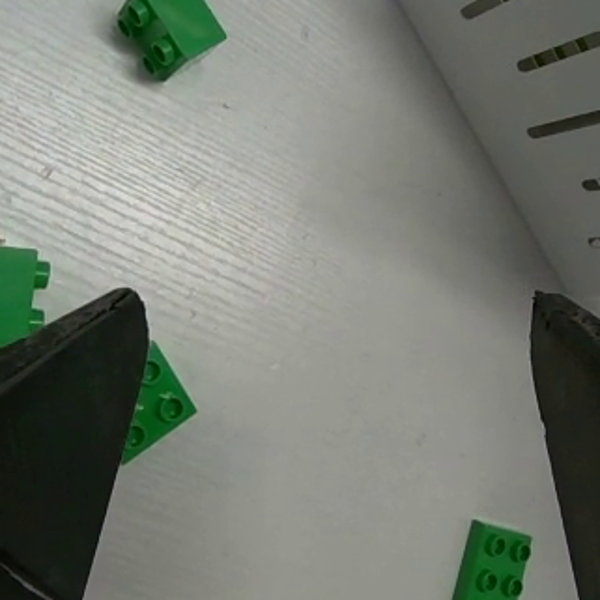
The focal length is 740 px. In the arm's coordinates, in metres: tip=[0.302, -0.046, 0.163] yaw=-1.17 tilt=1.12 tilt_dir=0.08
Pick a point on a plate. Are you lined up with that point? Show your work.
Plate: at (485, 593)
Spot straight below the gripper: (131, 318)
Gap right in the picture: about 0.164 m
Gap up in the picture: about -0.125 m
Picture right, in the arm's axes = (cos(yaw), sin(yaw)) = (cos(-1.17), sin(-1.17)) = (0.390, -0.921)
Picture up, in the arm's axes = (-sin(yaw), cos(yaw)) = (0.921, 0.390)
Move = gap right * picture right + gap up * picture up = 0.164 * (0.390, -0.921) + (-0.125) * (0.921, 0.390) = (-0.051, -0.200) m
New position = tip + move = (0.302, -0.046) + (-0.051, -0.200) = (0.251, -0.246) m
Distance to move = sqrt((-0.051)^2 + (-0.200)^2) = 0.206 m
Lined up (within 0.02 m)? 0.206 >= 0.02, so no
